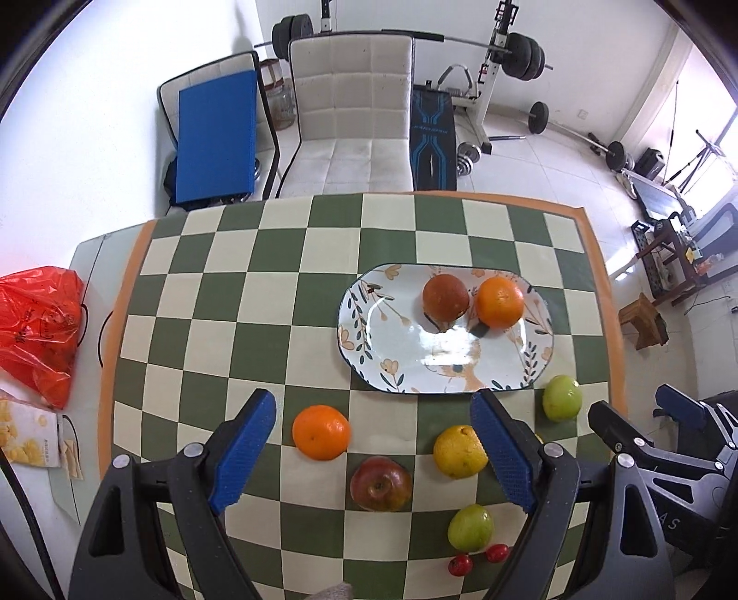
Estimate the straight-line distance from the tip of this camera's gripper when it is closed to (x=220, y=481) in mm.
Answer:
80

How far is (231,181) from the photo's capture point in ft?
2.420

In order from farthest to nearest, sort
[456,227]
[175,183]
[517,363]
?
[175,183] > [456,227] > [517,363]

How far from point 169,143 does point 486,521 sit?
1.335 metres

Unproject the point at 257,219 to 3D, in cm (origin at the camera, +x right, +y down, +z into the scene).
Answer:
(-17.7, -14.8, 40.1)

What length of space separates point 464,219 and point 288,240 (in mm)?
265

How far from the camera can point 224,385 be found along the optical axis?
31.9 centimetres

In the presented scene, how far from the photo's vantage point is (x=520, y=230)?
0.395 metres

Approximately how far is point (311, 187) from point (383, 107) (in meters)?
0.375

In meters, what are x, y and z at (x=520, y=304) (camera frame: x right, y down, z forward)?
(0.176, -0.011, 0.299)

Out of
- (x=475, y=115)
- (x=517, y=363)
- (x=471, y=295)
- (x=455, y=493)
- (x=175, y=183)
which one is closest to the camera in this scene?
(x=455, y=493)

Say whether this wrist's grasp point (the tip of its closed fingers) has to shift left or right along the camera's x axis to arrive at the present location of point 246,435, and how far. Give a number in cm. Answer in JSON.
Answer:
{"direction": "left", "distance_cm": 4.6}

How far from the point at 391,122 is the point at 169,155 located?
83.7 cm

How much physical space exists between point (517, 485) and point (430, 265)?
294 millimetres

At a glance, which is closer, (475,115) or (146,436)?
(146,436)

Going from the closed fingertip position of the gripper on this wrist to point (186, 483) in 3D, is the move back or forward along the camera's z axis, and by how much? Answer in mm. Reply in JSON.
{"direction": "back", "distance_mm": 71}

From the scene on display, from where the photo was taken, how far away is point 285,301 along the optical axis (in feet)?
1.169

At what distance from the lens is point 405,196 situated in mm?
412

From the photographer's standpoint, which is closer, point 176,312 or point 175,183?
point 176,312

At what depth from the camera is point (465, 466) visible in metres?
0.239

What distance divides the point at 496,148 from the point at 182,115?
1734 millimetres

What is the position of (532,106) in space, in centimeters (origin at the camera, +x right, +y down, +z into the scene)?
(123.7, -158.4, 146.6)

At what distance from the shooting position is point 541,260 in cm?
37.8

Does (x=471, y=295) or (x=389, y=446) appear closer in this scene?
(x=389, y=446)

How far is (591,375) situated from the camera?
31.8cm

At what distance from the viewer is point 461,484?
0.280m

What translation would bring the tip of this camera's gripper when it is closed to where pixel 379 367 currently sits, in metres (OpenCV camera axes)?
(0.010, 0.026, 0.186)
